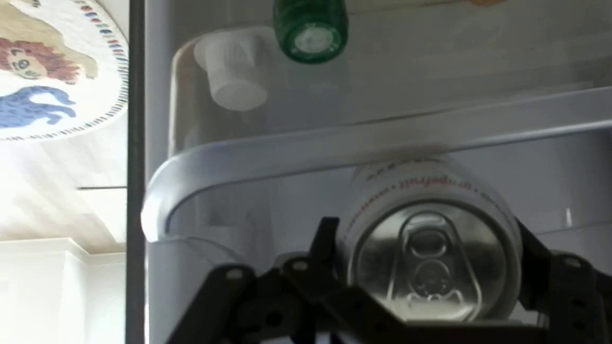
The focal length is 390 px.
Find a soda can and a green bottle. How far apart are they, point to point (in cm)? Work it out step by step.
Soda can: at (429, 245), depth ~ 13.2 cm
Green bottle: at (309, 20), depth ~ 16.7 cm
Difference across the image ~ 10.2 cm
Depth difference = 16.7 - 13.2 = 3.5 cm
Straight-line distance = sqrt(difference across the image**2 + depth difference**2) = sqrt(10.2**2 + 3.5**2) = 10.8 cm
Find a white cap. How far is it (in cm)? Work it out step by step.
Position in the image: (239, 89)
Edge pixels: (208, 74), (266, 69)
Size in pixels = sqrt((266 - 208)**2 + (74 - 69)**2) = 58 px
Real size ~ 3.1 cm
Distance = focal length * real size / size in pixels = 390 * 3.1 / 58 = 20.8 cm
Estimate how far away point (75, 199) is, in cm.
262.5
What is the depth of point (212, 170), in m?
0.16
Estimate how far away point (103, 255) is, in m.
3.86
